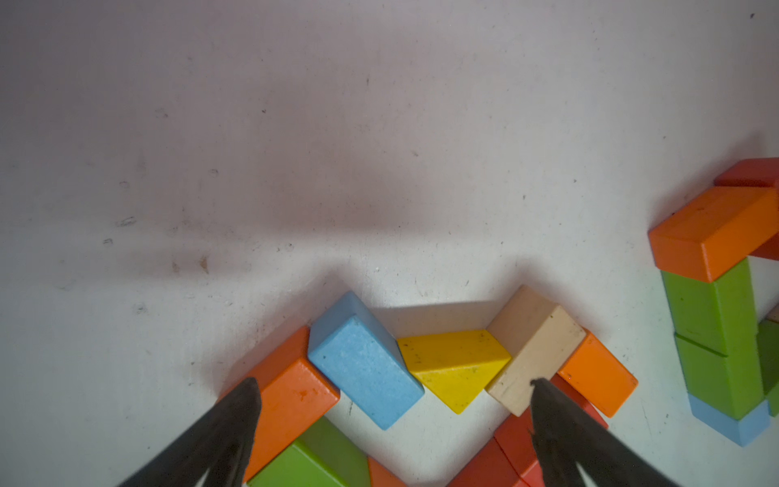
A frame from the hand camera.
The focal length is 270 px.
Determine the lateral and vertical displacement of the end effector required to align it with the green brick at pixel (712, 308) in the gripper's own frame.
Right: 21.1 cm and down: 3.1 cm
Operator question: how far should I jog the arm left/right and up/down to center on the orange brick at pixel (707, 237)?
Right: 18.8 cm and up: 1.6 cm
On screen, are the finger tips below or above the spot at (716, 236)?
Below
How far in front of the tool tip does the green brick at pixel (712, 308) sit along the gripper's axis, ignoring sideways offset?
About 7.8 cm
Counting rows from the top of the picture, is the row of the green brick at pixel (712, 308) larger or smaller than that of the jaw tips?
Smaller
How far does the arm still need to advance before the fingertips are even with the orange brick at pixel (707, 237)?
About 8.2 cm
